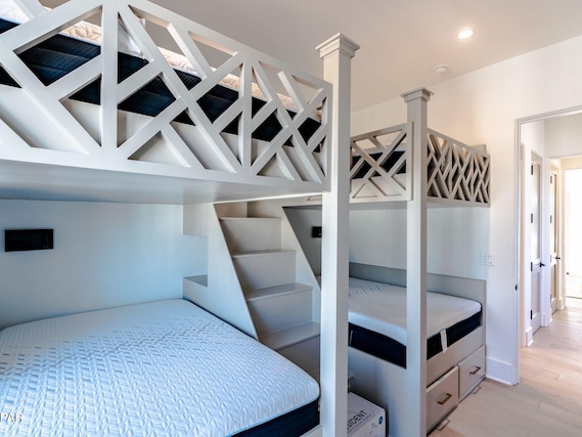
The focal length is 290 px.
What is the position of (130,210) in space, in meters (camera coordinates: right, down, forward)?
(-1.16, -0.06, 2.06)

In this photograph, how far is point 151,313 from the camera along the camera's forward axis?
5.95ft

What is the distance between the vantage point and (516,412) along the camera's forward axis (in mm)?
2099

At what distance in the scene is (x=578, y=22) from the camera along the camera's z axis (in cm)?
209

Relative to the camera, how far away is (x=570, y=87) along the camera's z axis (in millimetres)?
2280

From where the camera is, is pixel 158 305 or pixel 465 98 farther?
pixel 465 98

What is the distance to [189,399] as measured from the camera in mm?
946

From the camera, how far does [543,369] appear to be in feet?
8.85

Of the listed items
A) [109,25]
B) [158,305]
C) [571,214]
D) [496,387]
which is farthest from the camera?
[571,214]

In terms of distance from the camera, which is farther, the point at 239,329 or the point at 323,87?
the point at 239,329

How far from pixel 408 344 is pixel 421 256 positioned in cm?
53

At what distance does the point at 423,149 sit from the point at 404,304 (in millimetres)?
1255

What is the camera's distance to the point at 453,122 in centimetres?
291

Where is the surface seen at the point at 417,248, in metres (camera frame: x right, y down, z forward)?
(0.73, 0.17, 1.75)

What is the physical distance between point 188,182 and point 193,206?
1.27m

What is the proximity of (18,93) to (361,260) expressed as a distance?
127 inches

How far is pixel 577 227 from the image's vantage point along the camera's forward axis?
621 centimetres

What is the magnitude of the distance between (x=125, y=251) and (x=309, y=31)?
208 centimetres

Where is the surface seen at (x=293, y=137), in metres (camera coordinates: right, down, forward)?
(0.00, -0.29, 1.06)

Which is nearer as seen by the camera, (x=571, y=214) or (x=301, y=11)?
(x=301, y=11)

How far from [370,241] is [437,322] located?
1.37 m

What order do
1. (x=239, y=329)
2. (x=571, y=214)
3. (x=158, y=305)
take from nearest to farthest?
1. (x=239, y=329)
2. (x=158, y=305)
3. (x=571, y=214)

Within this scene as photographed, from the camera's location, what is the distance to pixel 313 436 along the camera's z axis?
112 cm
